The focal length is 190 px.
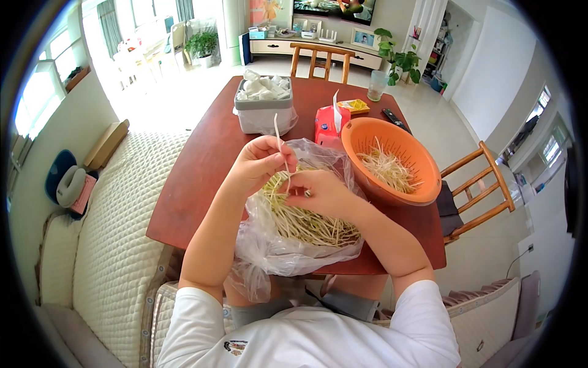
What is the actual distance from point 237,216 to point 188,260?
5.01 inches

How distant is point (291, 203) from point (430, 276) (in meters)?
0.31

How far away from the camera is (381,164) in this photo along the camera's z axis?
40.6cm

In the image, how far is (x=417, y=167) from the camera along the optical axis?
1.423ft

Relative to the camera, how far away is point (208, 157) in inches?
18.76

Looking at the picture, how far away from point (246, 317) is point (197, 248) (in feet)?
0.92

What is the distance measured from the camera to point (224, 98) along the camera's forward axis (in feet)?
2.08

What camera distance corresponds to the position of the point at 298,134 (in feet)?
1.79

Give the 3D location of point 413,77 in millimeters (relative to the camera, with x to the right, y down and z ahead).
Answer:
(1448, -1343, 1611)

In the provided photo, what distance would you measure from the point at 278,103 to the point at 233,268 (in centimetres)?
39.2

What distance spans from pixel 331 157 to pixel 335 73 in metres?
2.62

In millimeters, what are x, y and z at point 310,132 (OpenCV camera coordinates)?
(52, -174, 552)

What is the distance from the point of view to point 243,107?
430mm

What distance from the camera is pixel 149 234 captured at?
1.160ft

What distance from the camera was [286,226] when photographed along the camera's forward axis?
0.34m

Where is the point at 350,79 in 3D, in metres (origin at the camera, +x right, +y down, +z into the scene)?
(0.976, -1.862, 2.678)

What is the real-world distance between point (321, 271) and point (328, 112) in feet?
1.36

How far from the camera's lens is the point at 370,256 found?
12.85 inches
